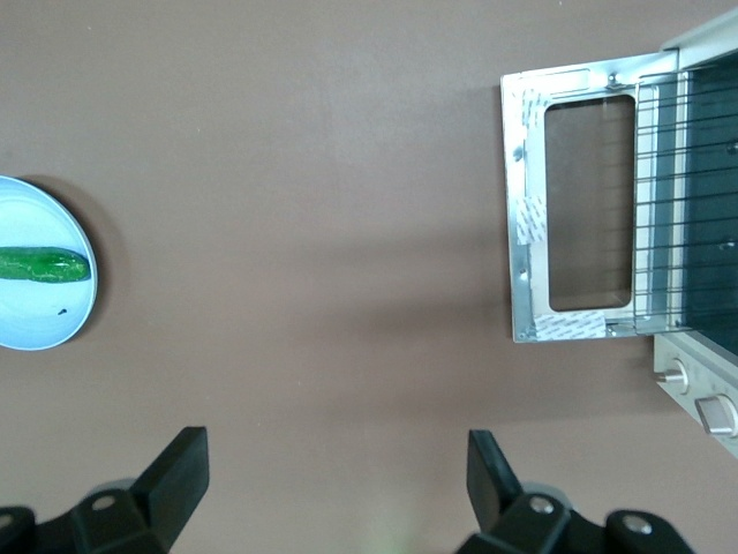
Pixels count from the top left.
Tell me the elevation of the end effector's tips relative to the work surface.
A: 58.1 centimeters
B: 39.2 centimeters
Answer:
B
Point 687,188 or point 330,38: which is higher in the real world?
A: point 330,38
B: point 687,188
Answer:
B
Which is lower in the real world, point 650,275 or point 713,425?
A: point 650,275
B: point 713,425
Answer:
A
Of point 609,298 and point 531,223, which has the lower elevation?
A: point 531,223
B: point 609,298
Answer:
B
